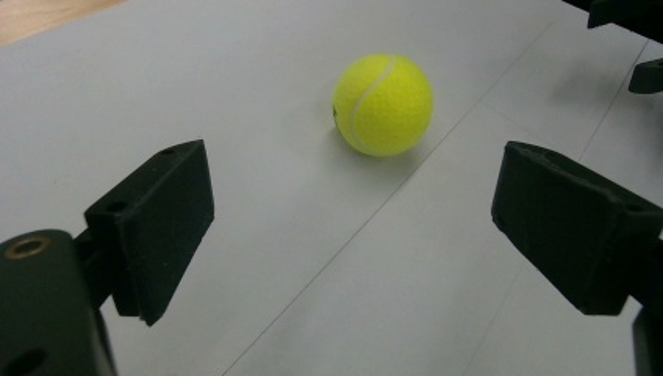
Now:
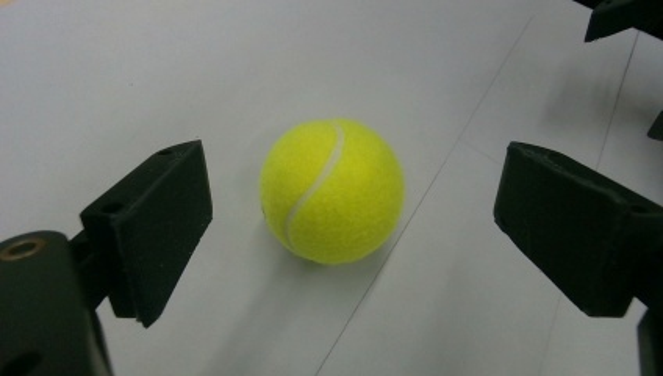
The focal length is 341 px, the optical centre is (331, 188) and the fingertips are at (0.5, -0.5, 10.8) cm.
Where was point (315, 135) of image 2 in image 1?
[375, 57]
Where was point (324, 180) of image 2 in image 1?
[380, 82]
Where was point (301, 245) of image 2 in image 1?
[360, 127]
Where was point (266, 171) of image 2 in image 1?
[340, 80]
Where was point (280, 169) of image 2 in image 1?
[351, 76]
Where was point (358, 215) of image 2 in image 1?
[401, 106]
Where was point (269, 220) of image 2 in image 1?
[339, 113]
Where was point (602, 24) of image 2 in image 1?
[601, 13]
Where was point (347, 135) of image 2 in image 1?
[397, 59]
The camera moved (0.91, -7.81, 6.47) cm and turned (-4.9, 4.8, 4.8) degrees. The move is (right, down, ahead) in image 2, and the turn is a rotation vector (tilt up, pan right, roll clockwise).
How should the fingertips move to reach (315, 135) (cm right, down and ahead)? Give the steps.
Match in image 1: (375, 57)
Lens distortion: small
With the camera's turn undone = (375, 57) rotated by (4.9, -4.8, -4.8) degrees = (335, 21)
Disparity in y = 21 - 135 = -114 px
Pixels from centre = 21 - 188 = -167 px
Depth = (focal length · move down - pixels from centre · move ahead) / disparity = (341 · (-7.81) - (-167) · 6.47) / (-114) = (-2663.21 - (-1080.49)) / (-114) = -1582.72 / (-114) = 13.9 cm
Right of the camera = (x - centre x) · depth / focal length = (315 - 331) · 13.9 / 341 = -0.7 cm
Down from the camera = (y - centre y) · depth / focal length = (135 - 188) · 13.9 / 341 = -2.2 cm
Offset = (right, down, depth) - fingertips = (-0.7, -2.2, 13.9) - (0.5, -0.5, 10.8) = (-1.2, -1.7, 3.1) cm
Between the fingers? no
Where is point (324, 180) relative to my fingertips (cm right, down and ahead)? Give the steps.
Match in image 1: (380, 82)
Lens distortion: small
With the camera's turn undone = (380, 82) rotated by (4.9, -4.8, -4.8) degrees = (342, 47)
Disparity in y = 47 - 180 = -133 px
Pixels from centre = 47 - 188 = -141 px
Depth = (focal length · move down - pixels from centre · move ahead) / disparity = (341 · (-7.81) - (-141) · 6.47) / (-133) = (-2663.21 - (-912.27)) / (-133) = -1750.94 / (-133) = 13.2 cm
Right of the camera = (x - centre x) · depth / focal length = (324 - 331) · 13.2 / 341 = -0.3 cm
Down from the camera = (y - centre y) · depth / focal length = (180 - 188) · 13.2 / 341 = -0.3 cm
Offset = (right, down, depth) - fingertips = (-0.3, -0.3, 13.2) - (0.5, -0.5, 10.8) = (-0.8, 0.2, 2.4) cm
Between the fingers? no
